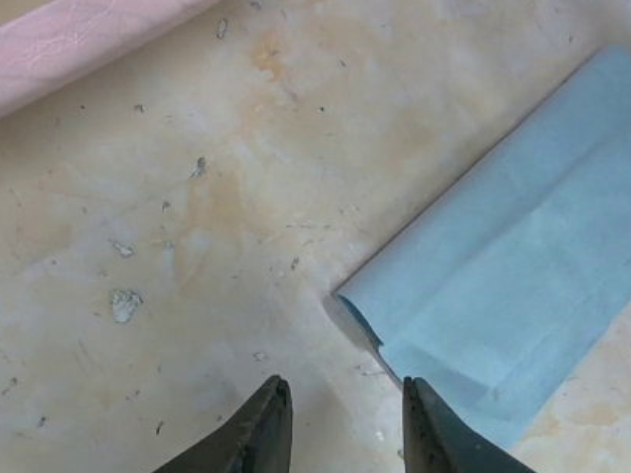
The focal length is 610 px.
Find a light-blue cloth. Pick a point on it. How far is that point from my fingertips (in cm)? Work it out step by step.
Where the fingertips would meet: at (347, 394), depth ≈ 14.9 cm
Light-blue cloth: at (498, 288), depth ≈ 19.1 cm
Ahead = object depth - fingertip depth = 19.1 - 14.9 = 4.2 cm
Right of the fingertips ≈ 4.8 cm
Down from the fingertips ≈ -2.8 cm
Straight-line distance = sqrt(ahead^2 + right^2 + down^2) = sqrt(4.2^2 + 4.8^2 + (-2.8)^2) = 7.0 cm
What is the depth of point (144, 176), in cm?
16.5
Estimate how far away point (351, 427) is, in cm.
17.5
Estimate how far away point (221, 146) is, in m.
0.17
